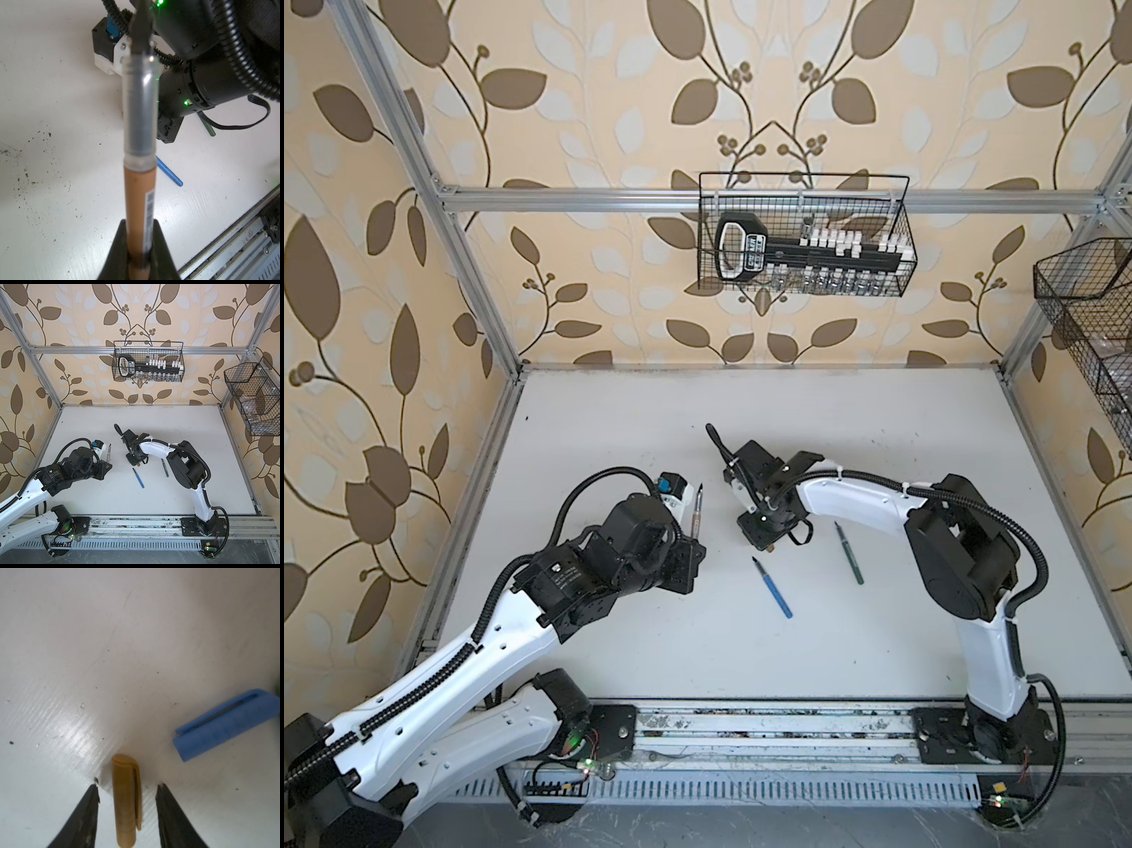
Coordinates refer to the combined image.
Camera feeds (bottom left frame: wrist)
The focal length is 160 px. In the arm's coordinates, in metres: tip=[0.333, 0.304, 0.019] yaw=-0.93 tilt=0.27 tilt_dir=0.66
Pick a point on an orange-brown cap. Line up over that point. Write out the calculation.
Orange-brown cap: pixel (125, 801)
Spot straight below the gripper: (125, 793)
Gap right in the picture ≈ 0.001 m
Gap up in the picture ≈ -0.004 m
Picture right, in the arm's axes = (cos(yaw), sin(yaw)) = (cos(-0.93), sin(-0.93)) = (0.598, -0.802)
Picture up, in the arm's axes = (-sin(yaw), cos(yaw)) = (0.802, 0.598)
Move = gap right × picture right + gap up × picture up = 0.001 × (0.598, -0.802) + (-0.004) × (0.802, 0.598) = (-0.003, -0.003) m
New position = tip + move = (0.333, 0.304) + (-0.003, -0.003) = (0.330, 0.301) m
Distance to move = √((-0.003)² + (-0.003)²) = 0.004 m
Lined up already (within 0.02 m)? 0.004 < 0.02, so yes
